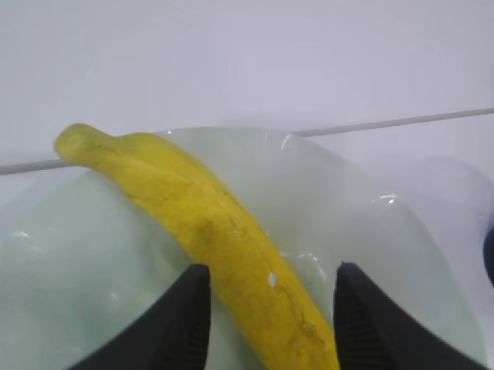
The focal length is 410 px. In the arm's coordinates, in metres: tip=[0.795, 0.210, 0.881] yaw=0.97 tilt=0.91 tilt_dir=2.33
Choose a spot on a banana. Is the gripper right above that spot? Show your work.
Banana: at (224, 240)
Where the gripper would land: (216, 346)
Gap right in the image ≈ -0.006 m
Gap up in the image ≈ 0.042 m
Image right, in the arm's axes = (cos(yaw), sin(yaw)) = (cos(0.97), sin(0.97)) = (0.565, 0.825)
Image up, in the arm's axes = (-sin(yaw), cos(yaw)) = (-0.825, 0.565)
Move = gap right * image right + gap up * image up = -0.006 * (0.565, 0.825) + 0.042 * (-0.825, 0.565) = (-0.038, 0.019) m
Goal = tip + move = (0.795, 0.210) + (-0.038, 0.019) = (0.757, 0.229) m
Distance to move = sqrt((-0.038)^2 + 0.019^2) = 0.042 m
Lined up (within 0.02 m)? 0.042 >= 0.02, so no
